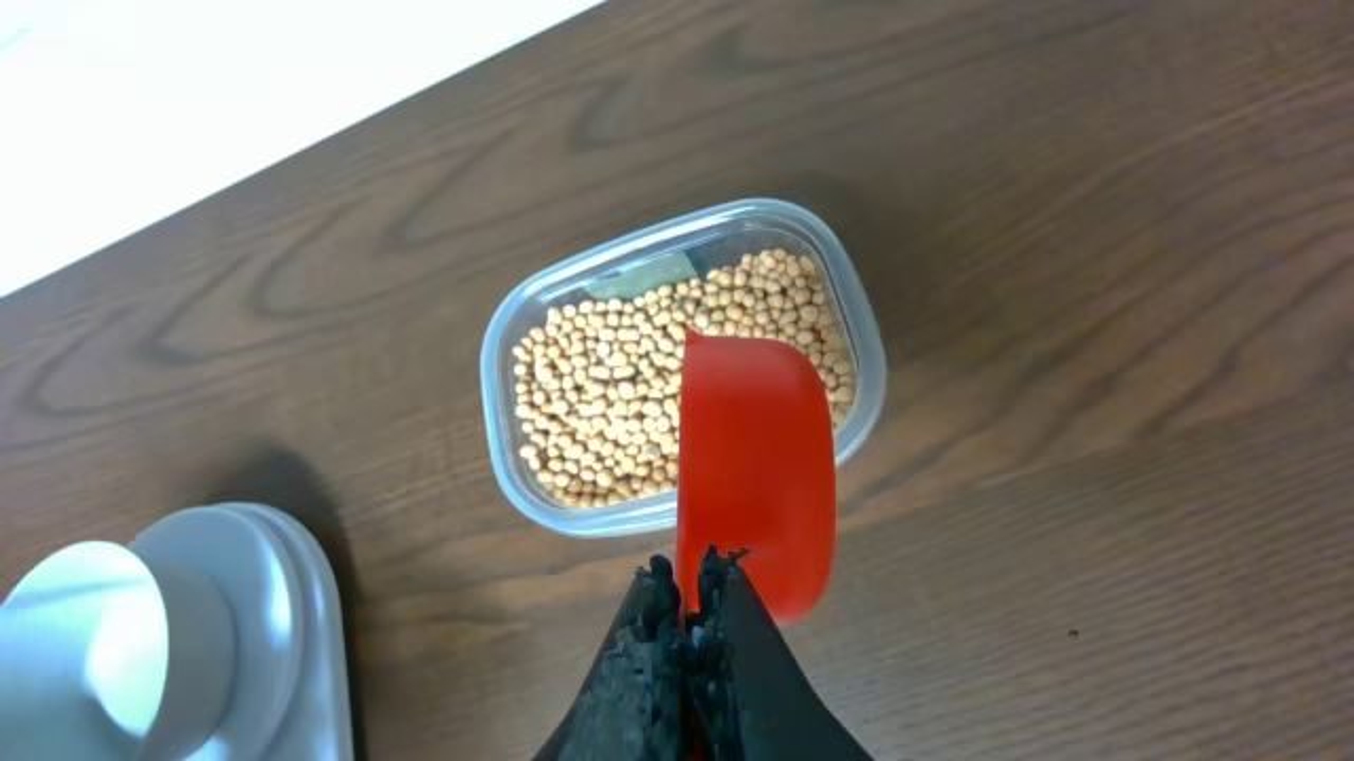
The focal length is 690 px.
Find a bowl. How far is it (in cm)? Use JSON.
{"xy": [699, 242], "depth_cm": 29.4}
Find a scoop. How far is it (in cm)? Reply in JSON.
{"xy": [754, 461], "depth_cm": 11.3}
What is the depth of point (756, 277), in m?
0.298
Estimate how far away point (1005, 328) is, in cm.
30.6
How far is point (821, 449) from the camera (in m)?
0.117
